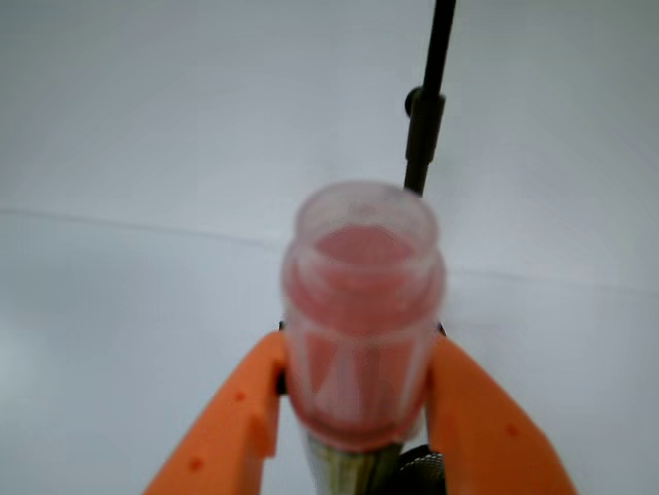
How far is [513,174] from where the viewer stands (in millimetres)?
341

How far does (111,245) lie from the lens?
0.432m

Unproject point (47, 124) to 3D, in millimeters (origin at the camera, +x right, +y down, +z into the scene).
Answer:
(-333, -147, 396)

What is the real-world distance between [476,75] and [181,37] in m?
0.266

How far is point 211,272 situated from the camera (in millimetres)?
405

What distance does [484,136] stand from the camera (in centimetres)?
32.5

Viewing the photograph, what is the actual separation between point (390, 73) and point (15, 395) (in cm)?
43.9

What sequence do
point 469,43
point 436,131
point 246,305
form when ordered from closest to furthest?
1. point 436,131
2. point 469,43
3. point 246,305

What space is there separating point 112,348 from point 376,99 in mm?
343

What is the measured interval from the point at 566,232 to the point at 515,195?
71mm

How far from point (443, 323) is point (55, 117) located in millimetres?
482

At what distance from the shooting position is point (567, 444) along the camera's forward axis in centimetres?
27.3

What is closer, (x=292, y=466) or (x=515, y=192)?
(x=292, y=466)

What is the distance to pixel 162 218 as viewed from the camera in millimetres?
445

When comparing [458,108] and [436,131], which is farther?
[458,108]

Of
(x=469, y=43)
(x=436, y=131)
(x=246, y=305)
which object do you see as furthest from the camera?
(x=246, y=305)

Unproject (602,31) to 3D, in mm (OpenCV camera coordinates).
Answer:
(202, -172, 267)

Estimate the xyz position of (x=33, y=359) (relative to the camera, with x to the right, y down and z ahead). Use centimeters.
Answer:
(-29.3, 10.0, 33.1)

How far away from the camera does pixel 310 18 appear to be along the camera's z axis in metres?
0.297

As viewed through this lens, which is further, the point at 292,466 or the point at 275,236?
the point at 275,236

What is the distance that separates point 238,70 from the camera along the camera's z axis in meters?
0.331

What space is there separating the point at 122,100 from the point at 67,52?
0.065m

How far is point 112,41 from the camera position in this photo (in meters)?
0.334
